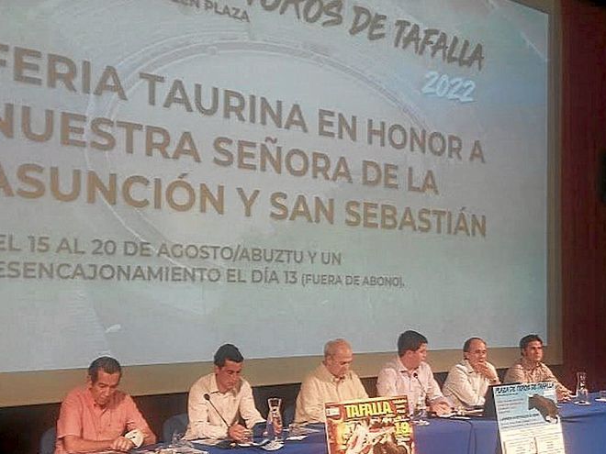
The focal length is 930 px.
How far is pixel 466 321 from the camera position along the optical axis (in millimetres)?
4985

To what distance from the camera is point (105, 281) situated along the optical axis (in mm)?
3666

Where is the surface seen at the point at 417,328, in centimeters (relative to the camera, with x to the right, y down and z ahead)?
(58, 52, 475)

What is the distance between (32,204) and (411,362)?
5.77 feet

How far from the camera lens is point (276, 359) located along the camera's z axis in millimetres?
4225

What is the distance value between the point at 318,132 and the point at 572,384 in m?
2.56

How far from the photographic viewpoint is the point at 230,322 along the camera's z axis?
405 cm

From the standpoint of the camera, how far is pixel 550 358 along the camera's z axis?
217 inches

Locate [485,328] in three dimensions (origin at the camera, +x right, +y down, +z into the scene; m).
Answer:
(0.99, 0.56, 5.07)

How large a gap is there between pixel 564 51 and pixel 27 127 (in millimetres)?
3514

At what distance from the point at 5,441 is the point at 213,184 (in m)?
1.33

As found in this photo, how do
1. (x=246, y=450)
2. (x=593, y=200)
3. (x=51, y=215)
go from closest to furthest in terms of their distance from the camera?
1. (x=246, y=450)
2. (x=51, y=215)
3. (x=593, y=200)

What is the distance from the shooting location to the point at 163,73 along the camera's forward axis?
12.6ft

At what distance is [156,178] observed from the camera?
3.80 meters

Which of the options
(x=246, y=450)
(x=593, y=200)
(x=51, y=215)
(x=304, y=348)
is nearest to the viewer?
(x=246, y=450)

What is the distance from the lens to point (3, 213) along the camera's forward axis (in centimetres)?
339

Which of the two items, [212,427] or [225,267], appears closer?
[212,427]

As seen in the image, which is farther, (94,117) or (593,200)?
(593,200)

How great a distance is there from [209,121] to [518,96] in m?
2.15

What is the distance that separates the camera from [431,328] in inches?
189

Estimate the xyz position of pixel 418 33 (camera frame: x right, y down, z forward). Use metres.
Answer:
(0.60, -1.00, 4.81)

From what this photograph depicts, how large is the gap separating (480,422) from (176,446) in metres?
1.19
